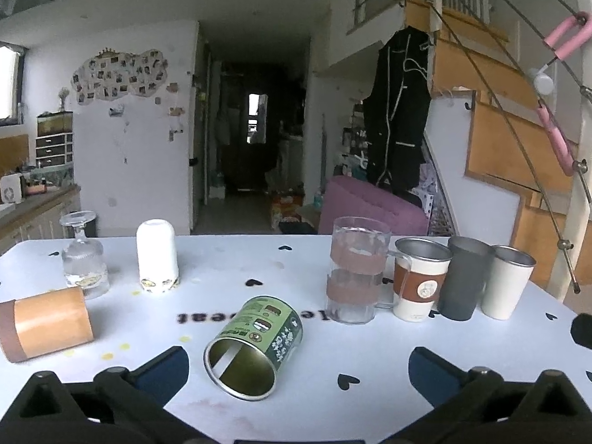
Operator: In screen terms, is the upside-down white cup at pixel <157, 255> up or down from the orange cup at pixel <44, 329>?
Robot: up
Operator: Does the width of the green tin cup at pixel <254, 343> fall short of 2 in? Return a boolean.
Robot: False
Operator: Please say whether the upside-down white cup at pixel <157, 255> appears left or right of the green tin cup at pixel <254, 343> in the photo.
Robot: left
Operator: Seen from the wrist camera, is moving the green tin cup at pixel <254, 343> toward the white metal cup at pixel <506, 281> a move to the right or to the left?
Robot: right
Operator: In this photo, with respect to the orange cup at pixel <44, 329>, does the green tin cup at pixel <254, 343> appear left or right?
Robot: right
